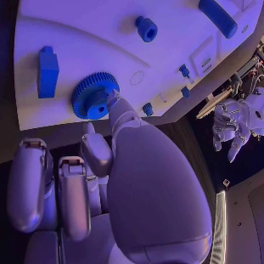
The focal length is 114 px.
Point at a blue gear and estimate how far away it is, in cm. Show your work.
Position in the image: (94, 95)
Endpoints: (82, 118), (105, 72)
Size in pixels = √((105 - 82)² + (118 - 72)²) = 51 px
Actual size ≈ 5.5 cm
Depth = focal length · actual size / size in pixels = 114 · 5.5 / 51 = 12.3 cm
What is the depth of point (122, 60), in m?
0.11
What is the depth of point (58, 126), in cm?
16.0
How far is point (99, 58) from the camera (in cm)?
9.6
